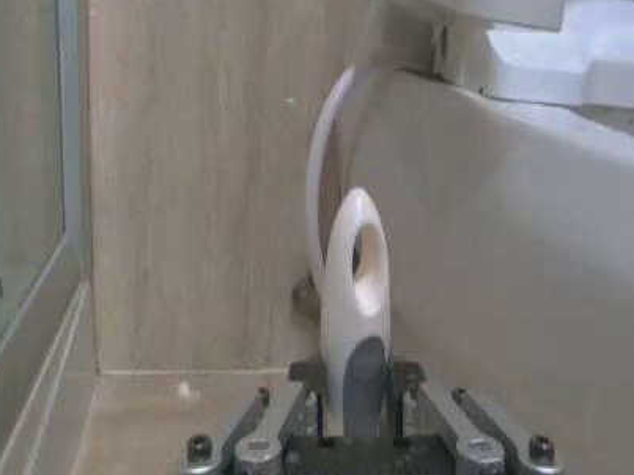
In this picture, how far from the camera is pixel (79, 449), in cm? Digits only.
66.3
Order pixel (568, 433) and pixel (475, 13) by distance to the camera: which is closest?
pixel (475, 13)
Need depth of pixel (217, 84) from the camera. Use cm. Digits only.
74.0
